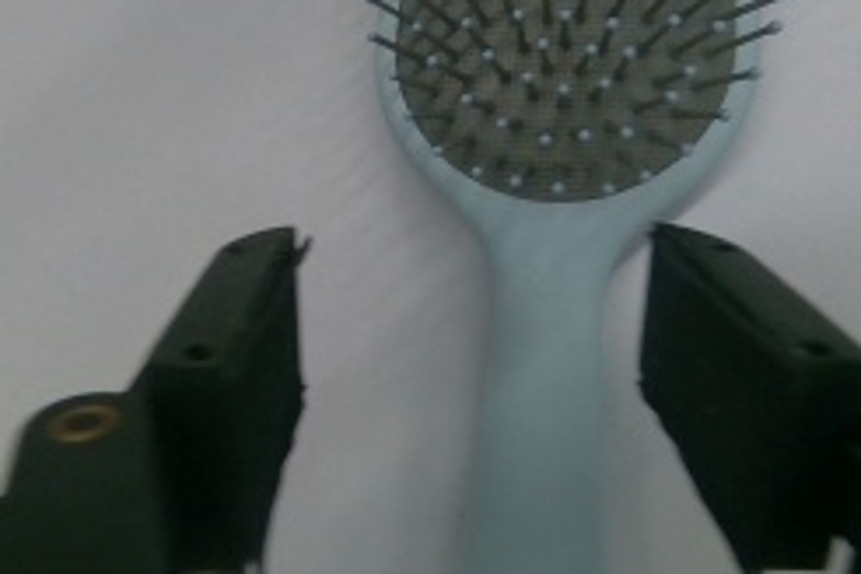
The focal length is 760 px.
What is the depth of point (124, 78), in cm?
17.7
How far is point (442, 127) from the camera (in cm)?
15.0
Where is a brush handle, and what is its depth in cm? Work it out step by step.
Position in the image: (533, 561)
Edges: (475, 453), (608, 454)
Size in the image = sqrt((608 - 475)^2 + (454 - 453)^2) = 133 px
Actual size ≈ 2.4 cm
Distance from the camera = focal length * actual size / size in the image = 760 * 2.4 / 133 = 13.7 cm
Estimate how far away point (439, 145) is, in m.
0.150
